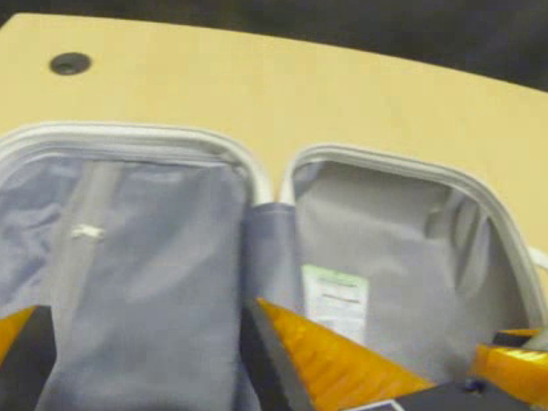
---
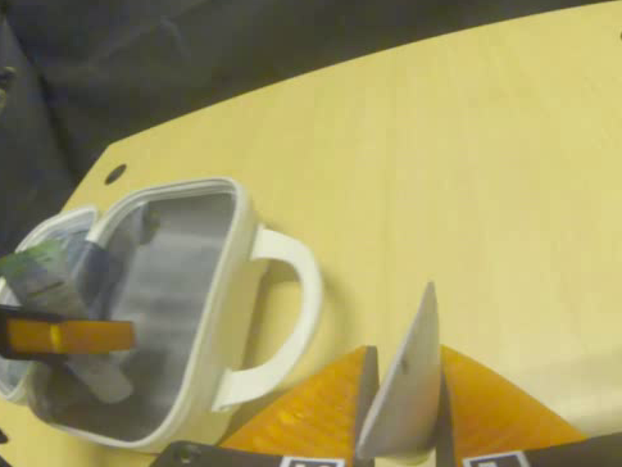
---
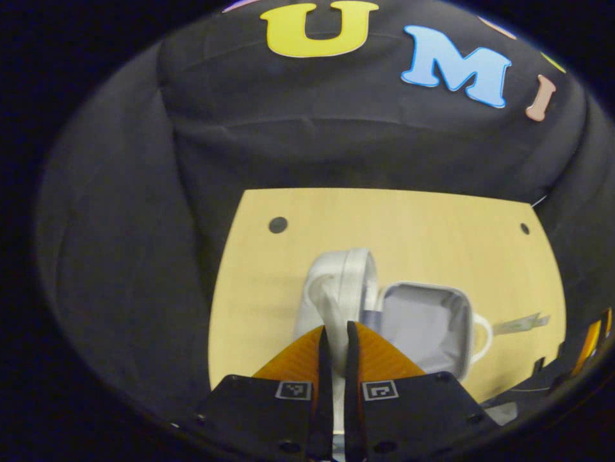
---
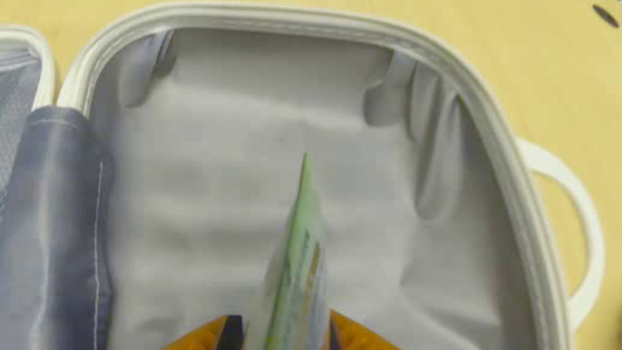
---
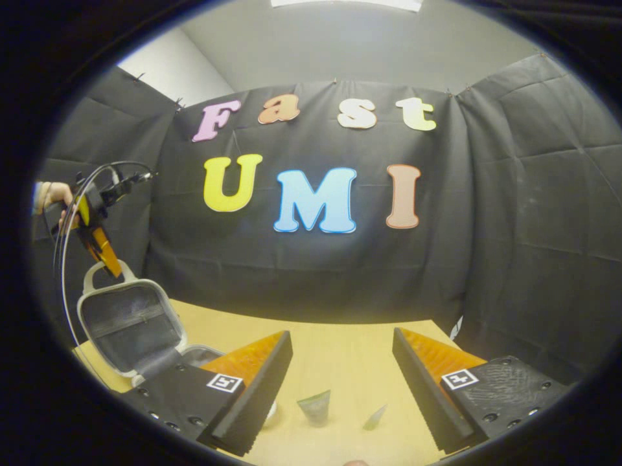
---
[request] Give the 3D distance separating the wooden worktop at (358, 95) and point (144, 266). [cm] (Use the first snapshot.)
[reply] about 44.3 cm
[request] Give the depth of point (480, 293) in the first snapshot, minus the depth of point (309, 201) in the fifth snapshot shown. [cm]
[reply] -50.6 cm
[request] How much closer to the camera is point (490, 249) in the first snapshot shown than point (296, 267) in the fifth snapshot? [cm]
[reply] 48.2 cm
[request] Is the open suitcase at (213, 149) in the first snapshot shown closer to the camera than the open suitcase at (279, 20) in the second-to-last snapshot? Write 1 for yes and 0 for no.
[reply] 0
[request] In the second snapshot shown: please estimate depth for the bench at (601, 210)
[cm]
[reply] about 27.3 cm
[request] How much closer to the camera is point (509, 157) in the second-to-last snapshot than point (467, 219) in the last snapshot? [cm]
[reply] 58.7 cm
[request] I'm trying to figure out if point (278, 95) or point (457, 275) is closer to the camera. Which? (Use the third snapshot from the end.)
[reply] point (457, 275)
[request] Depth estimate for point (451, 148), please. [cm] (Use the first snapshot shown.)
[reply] about 56.5 cm
